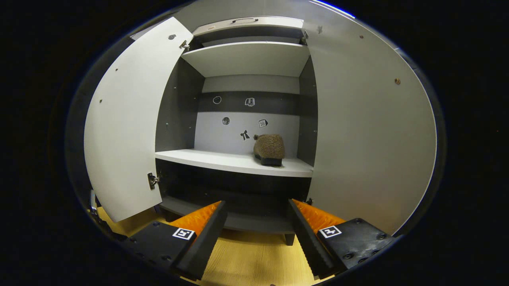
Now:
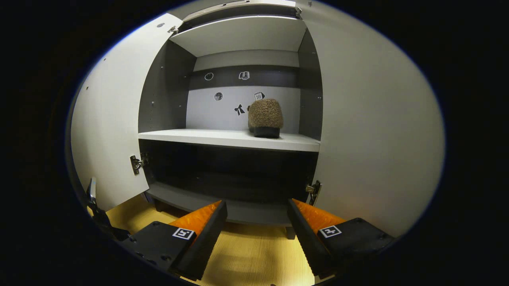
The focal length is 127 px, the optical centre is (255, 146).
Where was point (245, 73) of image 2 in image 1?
[251, 99]
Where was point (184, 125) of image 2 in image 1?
[193, 146]
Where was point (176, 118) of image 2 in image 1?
[186, 138]
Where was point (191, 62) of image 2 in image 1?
[199, 82]
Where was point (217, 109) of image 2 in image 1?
[224, 133]
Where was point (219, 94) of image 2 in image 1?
[227, 119]
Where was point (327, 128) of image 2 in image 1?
[318, 161]
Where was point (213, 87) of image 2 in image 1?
[221, 112]
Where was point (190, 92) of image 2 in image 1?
[199, 114]
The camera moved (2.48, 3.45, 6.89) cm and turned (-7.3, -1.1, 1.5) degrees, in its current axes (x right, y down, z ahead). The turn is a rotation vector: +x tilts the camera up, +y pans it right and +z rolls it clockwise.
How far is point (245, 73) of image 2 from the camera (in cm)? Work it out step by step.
Same point in image 1: (251, 99)
Lens distortion: too large to triangulate
Depth by eye ≈ 45.1 cm
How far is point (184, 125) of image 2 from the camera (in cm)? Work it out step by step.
Same point in image 1: (193, 146)
Lens distortion: too large to triangulate
Depth by eye ≈ 51.5 cm
